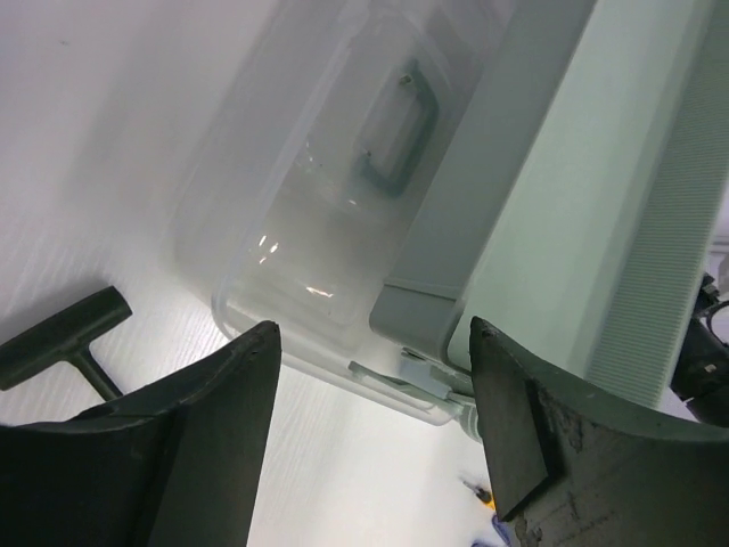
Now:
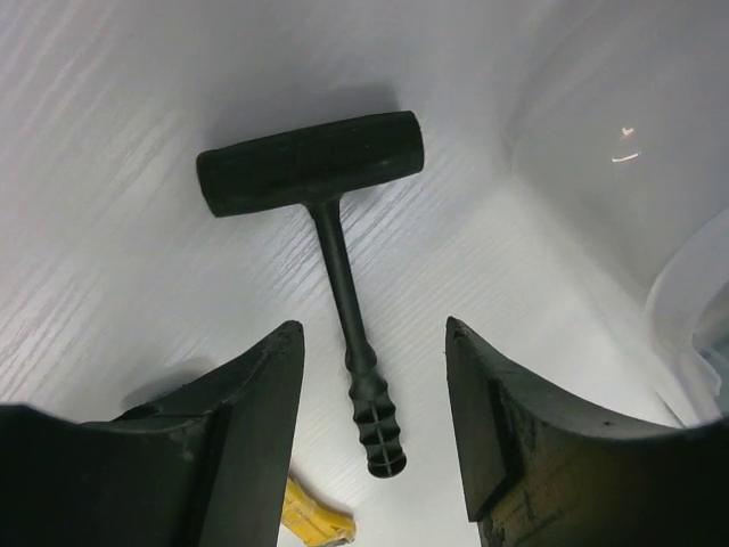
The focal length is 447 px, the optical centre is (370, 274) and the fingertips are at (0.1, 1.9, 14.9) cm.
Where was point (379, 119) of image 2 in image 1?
[94, 296]
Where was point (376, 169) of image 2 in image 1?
[102, 323]
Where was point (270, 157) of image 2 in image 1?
[28, 341]
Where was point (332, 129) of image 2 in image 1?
[66, 313]
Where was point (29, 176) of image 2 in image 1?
out of view
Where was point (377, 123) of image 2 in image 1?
[93, 299]
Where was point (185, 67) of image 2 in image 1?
out of view
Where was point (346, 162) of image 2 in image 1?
[80, 325]
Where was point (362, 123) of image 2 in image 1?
[84, 303]
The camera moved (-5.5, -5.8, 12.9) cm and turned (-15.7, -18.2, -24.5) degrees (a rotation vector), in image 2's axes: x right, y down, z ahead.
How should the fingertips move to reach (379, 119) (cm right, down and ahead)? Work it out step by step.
Match in image 1: (94, 296)
Lens distortion: too large to triangulate
Estimated depth ≈ 14.5 cm
Right of the camera = (x − centre x) × depth / focal length = (379 − 370) × 14.5 / 447 = 0.3 cm
Down from the camera = (y − centre y) × depth / focal length = (119 − 274) × 14.5 / 447 = -5.0 cm
Offset = (right, down, depth) − fingertips = (0.3, -5.0, 14.5) − (0.1, 1.9, 14.9) = (0.2, -6.9, -0.4) cm
If I closed now, would that point be between the fingertips? no
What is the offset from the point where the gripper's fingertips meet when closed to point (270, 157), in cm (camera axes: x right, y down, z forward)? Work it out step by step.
Match in image 1: (28, 341)
Lens distortion: small, but there's too little parallax to triangulate reliably
Estimated depth ≈ 14.1 cm
Right of the camera = (x − centre x) × depth / focal length = (270 − 370) × 14.1 / 447 = -3.2 cm
Down from the camera = (y − centre y) × depth / focal length = (157 − 274) × 14.1 / 447 = -3.7 cm
Offset = (right, down, depth) − fingertips = (-3.2, -3.7, 14.1) − (0.1, 1.9, 14.9) = (-3.3, -5.6, -0.8) cm
If I closed now, would that point be between the fingertips? no
